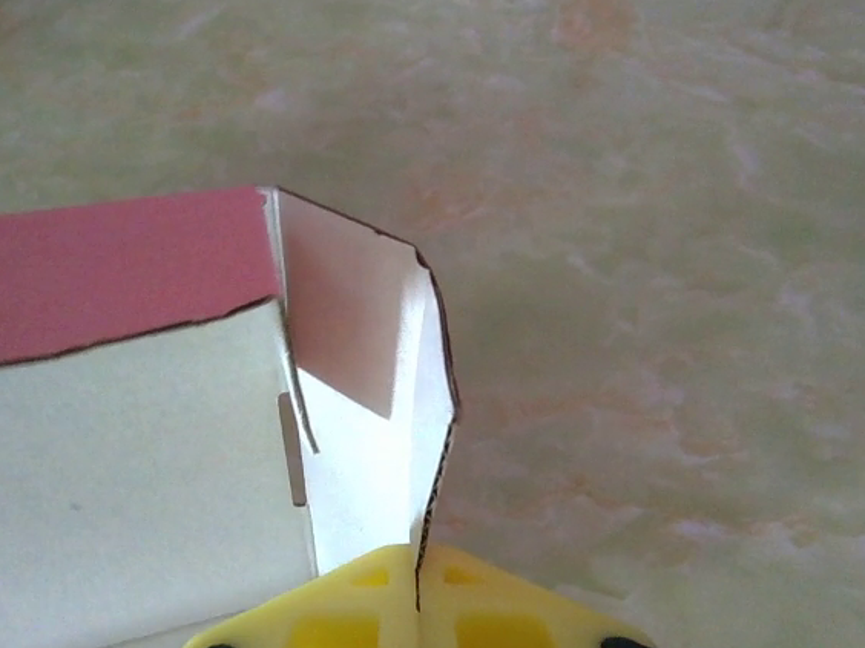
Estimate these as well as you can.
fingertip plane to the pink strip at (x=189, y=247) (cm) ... 1.4
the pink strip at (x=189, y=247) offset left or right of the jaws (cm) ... left 3.3
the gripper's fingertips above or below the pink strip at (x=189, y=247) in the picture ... below
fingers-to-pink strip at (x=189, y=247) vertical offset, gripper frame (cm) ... up 4.9
